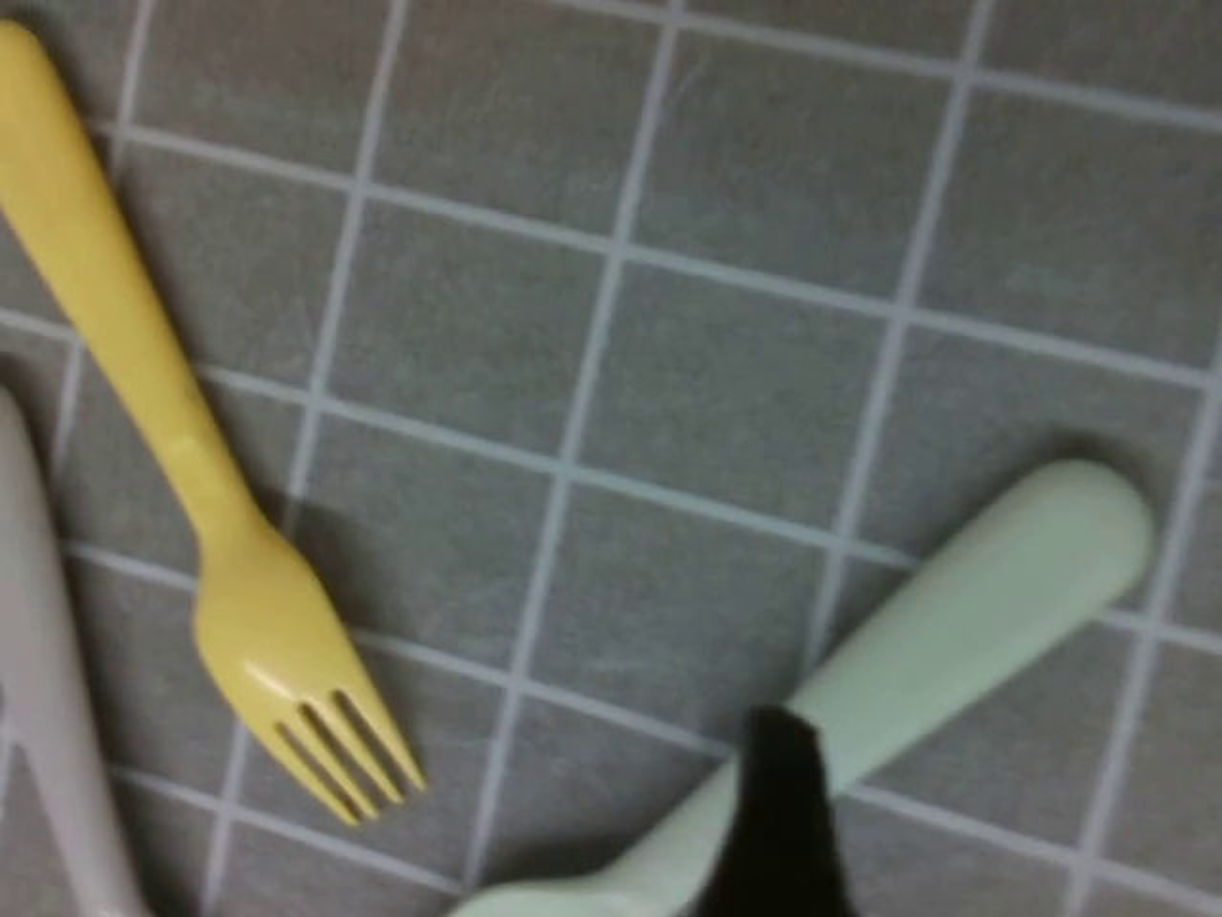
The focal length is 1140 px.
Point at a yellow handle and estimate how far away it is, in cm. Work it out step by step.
Pixel: (58, 201)
Endpoints: (57, 298), (140, 260)
Apparent size = √((140 − 57)² + (298 − 260)²) = 91 px
Real size ≈ 1.6 cm
Depth = focal length × real size / apparent size = 1140 × 1.6 / 91 = 20.0 cm
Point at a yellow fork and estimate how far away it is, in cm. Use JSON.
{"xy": [281, 660], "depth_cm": 20.3}
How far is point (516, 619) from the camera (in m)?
0.21
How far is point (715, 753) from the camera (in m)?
0.20
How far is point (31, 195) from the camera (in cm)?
20.9
